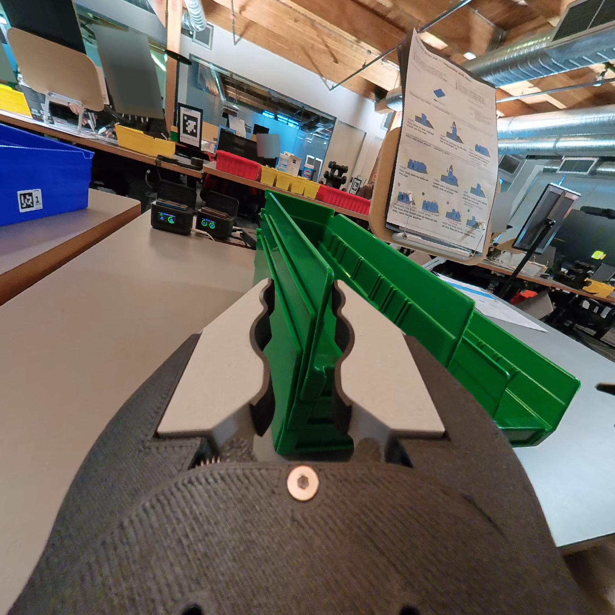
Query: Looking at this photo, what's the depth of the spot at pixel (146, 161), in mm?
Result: around 1458 millimeters
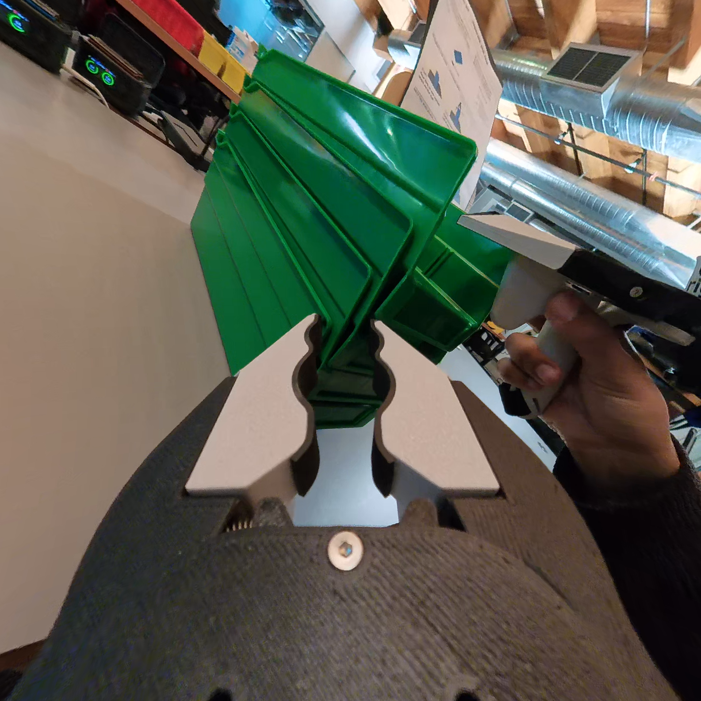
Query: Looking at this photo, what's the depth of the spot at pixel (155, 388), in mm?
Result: around 174 millimeters
